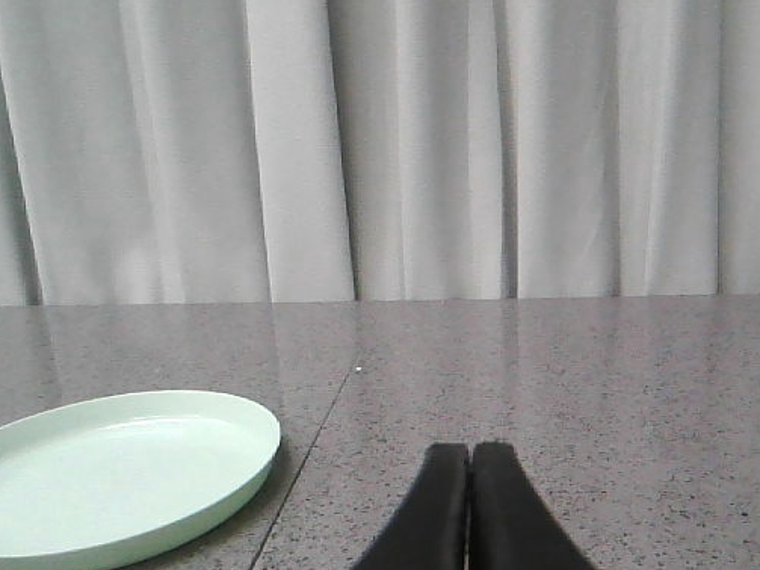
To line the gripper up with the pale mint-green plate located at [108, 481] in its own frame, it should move 204 mm to the left and 174 mm down.
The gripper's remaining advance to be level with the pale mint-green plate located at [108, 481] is 264 mm.
